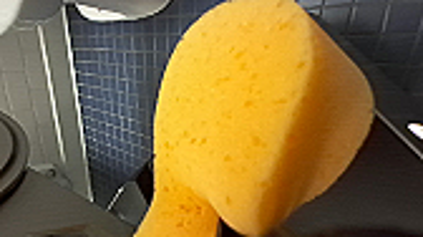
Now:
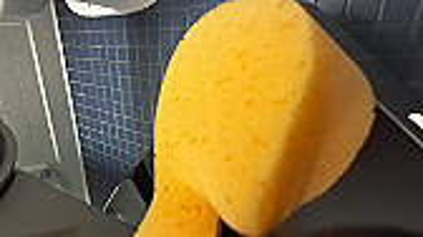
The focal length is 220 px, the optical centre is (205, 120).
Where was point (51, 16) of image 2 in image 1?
[62, 21]
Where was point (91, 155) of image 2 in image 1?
[98, 157]
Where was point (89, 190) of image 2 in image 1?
[93, 191]
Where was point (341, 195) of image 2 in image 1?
[341, 202]
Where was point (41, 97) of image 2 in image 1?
[49, 98]
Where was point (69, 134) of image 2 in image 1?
[75, 136]
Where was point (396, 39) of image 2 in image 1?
[400, 49]
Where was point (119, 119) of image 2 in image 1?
[124, 122]
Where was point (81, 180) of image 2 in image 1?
[86, 181]
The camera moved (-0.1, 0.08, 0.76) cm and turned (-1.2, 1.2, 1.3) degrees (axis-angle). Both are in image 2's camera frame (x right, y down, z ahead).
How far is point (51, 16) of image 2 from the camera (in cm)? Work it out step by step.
In image 1: (62, 21)
Lens distortion: small
Without the rotation = (62, 21) rotated by (1.2, -1.2, -1.3) degrees = (52, 17)
Parallax in x = 52 − 51 = 1 px, too small to triangulate
Estimated depth ≈ 93.3 cm
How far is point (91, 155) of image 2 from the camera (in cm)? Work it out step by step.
In image 1: (98, 157)
Lens distortion: small
Without the rotation = (98, 157) rotated by (1.2, -1.2, -1.3) degrees = (93, 155)
Parallax in x = 93 − 91 = 2 px, too small to triangulate
Estimated depth ≈ 109.1 cm
